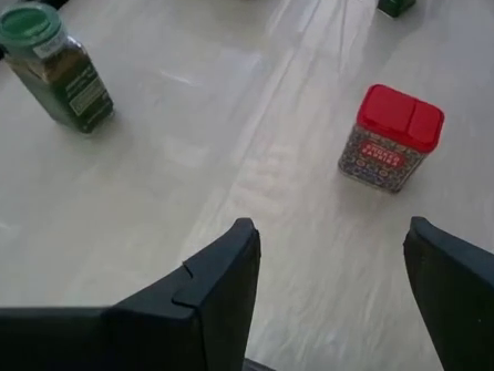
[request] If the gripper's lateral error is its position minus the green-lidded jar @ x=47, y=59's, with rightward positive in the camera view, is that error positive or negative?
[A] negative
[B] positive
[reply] [B]
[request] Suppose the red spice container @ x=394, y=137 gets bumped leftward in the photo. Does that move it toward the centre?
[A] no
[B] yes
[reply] [B]
